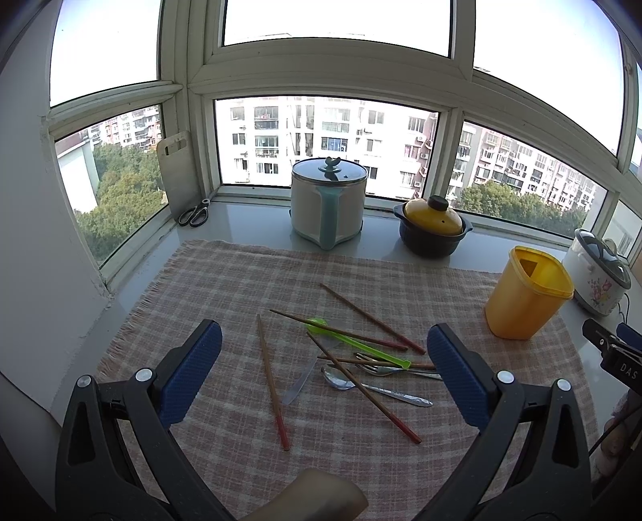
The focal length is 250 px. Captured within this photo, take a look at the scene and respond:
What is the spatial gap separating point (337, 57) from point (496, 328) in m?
0.65

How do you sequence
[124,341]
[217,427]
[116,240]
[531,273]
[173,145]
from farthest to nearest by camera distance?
[173,145], [116,240], [531,273], [124,341], [217,427]

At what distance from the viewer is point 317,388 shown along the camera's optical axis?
11.58 inches

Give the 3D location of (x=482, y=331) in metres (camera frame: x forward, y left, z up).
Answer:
(0.364, -0.290, -0.143)

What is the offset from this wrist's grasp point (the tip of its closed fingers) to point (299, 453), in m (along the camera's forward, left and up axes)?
(0.090, 0.026, -0.203)

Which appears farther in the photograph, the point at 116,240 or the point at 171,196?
the point at 171,196

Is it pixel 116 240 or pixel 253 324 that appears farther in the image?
pixel 116 240

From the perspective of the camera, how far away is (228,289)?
0.43 metres

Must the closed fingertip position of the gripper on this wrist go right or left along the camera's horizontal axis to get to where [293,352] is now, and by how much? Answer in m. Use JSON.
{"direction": "left", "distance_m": 0.041}

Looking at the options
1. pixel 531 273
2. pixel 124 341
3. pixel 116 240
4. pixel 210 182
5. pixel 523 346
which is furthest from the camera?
pixel 210 182

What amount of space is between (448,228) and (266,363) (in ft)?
1.43

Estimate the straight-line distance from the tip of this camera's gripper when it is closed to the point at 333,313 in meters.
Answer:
0.28

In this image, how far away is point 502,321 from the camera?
0.33 m

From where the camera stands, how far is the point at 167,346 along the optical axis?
316mm

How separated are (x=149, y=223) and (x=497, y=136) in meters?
0.99

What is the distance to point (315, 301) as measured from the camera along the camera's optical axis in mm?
416

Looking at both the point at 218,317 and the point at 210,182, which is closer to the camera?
the point at 218,317

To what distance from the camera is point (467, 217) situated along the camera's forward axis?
2.205 ft

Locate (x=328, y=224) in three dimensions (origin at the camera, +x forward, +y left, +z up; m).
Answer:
(0.460, -0.012, 0.054)

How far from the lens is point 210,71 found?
0.47 meters

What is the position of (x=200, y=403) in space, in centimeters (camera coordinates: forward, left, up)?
(25.6, 16.2, -20.1)

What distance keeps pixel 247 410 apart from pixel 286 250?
33.8 centimetres

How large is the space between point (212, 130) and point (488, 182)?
33.29 inches

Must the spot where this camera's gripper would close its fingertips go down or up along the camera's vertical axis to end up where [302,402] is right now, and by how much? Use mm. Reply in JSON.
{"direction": "down", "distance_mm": 159}

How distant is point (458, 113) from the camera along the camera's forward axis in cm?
46.8

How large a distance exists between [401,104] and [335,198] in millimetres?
338

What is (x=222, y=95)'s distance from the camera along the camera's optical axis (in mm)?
541
